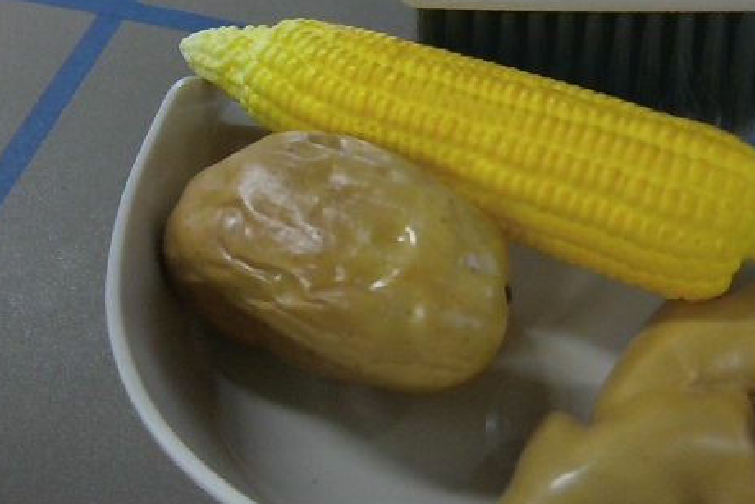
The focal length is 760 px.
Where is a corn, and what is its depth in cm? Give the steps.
Pixel: (506, 148)
Opposite edges: (503, 222), (553, 81)
Size in pixels = √((553 - 503)² + (222 - 81)²) = 150 px
Physical size ≈ 3.8 cm
Depth = focal length × physical size / size in pixels = 760 × 3.8 / 150 = 19.3 cm
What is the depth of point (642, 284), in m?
0.193
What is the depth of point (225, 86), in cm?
21.6
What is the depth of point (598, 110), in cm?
19.1
